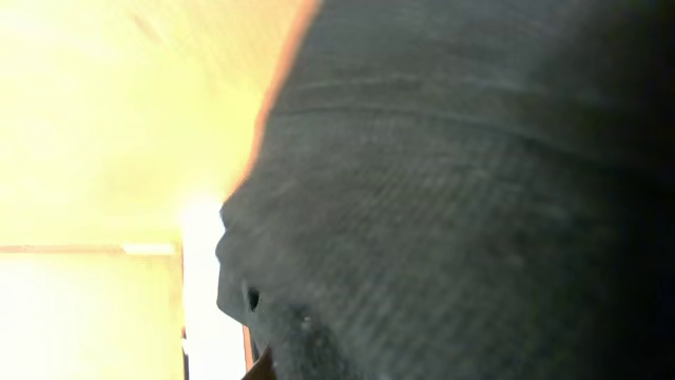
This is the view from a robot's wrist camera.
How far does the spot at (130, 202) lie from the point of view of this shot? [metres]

0.581

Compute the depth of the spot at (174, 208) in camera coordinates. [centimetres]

63.6

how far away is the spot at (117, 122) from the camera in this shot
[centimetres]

38.5

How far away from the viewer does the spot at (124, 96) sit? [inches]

13.7

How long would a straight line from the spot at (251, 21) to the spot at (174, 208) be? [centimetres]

45.0

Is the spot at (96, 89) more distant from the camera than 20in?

no

